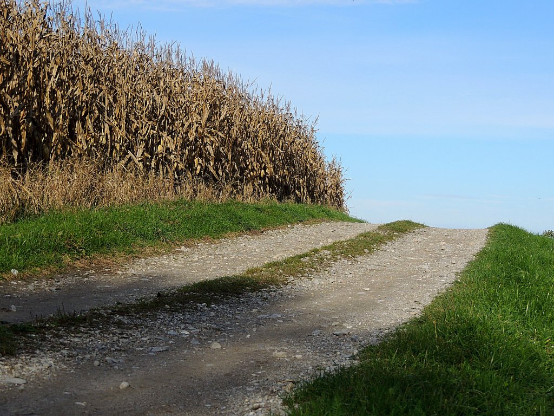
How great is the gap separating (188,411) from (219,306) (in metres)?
3.04

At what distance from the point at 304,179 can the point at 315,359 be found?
1939 cm

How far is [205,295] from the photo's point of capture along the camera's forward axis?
711cm

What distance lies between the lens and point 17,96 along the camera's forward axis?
1190 cm

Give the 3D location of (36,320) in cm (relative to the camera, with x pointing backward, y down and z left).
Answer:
(-553, 125, 266)

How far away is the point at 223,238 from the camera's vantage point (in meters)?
12.8

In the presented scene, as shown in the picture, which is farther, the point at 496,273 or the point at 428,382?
the point at 496,273

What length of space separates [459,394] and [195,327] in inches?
123

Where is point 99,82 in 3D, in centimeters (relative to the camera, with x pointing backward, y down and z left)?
(-1438, -360, 511)

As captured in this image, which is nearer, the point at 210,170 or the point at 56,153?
the point at 56,153

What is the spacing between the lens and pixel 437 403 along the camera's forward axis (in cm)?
365

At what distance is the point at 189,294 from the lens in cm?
704

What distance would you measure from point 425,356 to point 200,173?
1387cm

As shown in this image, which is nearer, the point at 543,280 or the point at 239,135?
the point at 543,280

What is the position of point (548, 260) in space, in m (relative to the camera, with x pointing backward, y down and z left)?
(-10.14, 1.06, -5.50)

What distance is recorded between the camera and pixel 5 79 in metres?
11.8

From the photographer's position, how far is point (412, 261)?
11242 millimetres

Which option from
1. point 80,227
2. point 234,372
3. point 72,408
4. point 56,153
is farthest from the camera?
point 56,153

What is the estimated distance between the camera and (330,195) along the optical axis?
86.5 feet

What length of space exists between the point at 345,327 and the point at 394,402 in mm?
2432

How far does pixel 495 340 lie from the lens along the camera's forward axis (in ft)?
15.8

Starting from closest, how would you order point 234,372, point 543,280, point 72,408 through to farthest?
point 72,408, point 234,372, point 543,280

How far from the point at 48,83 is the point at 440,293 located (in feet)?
34.9
